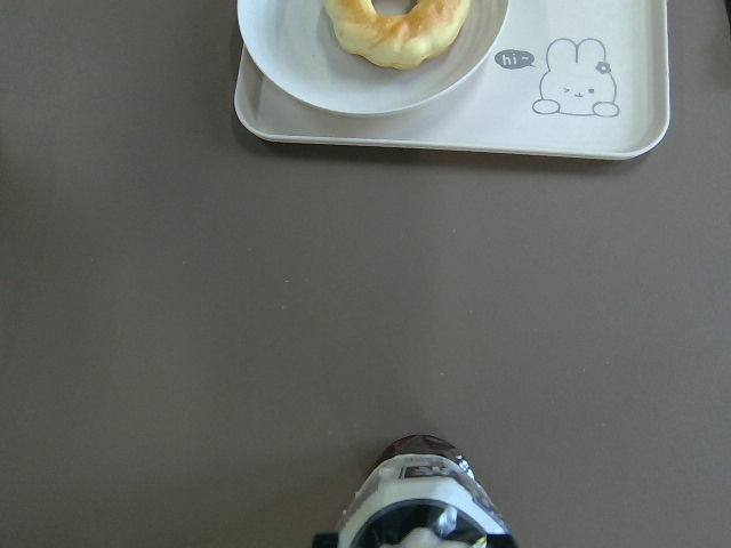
Looking at this photo, what's the depth of the surface at (129, 344)? (Unit: centimetres) A rough figure will do.
37 cm
How far away does the surface at (668, 154) sit from the point where this was shot? (Unit: centimetres) A rough figure will do.
36 cm
Need depth of the surface at (259, 306) from the camera. (Unit: centimetres) A rough figure will do.
37 cm
The surface at (380, 446) and the surface at (173, 98): which one is nearer to the camera?
the surface at (380, 446)
Estimate how far from the lens the surface at (173, 410) is. (Unit: centimetres) A rough figure will do.
36 cm
Range to the surface at (548, 473)? (Unit: centimetres) A rough figure will do.
33 cm
